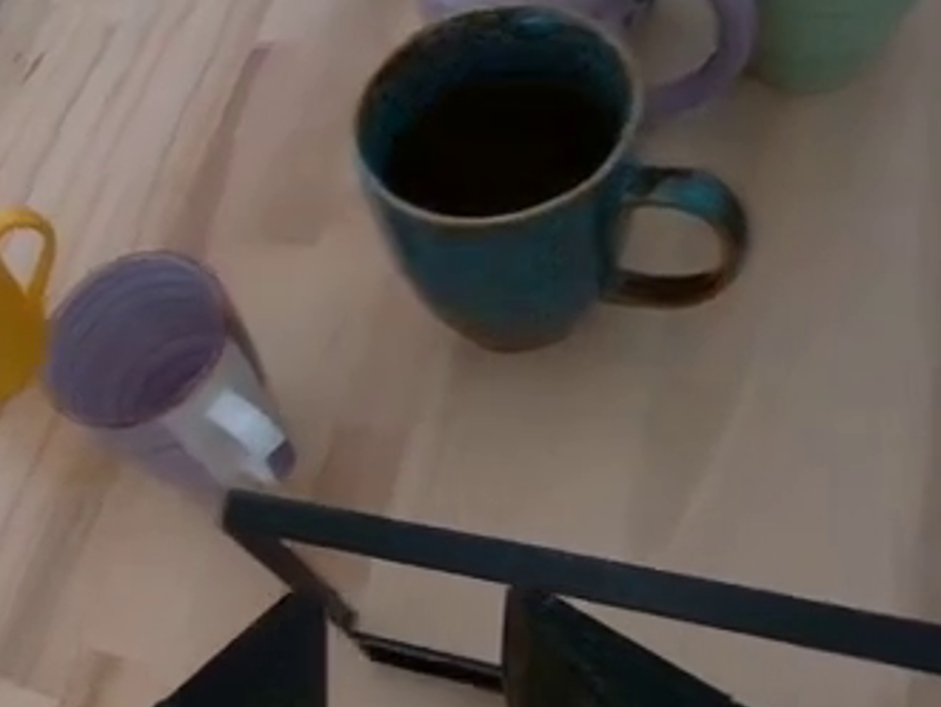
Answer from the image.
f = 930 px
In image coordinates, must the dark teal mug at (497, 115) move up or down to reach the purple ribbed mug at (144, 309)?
Down
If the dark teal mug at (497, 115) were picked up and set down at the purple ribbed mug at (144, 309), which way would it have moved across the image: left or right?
Left
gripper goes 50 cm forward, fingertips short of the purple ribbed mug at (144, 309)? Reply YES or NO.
NO
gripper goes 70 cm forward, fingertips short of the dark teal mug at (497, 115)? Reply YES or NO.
NO
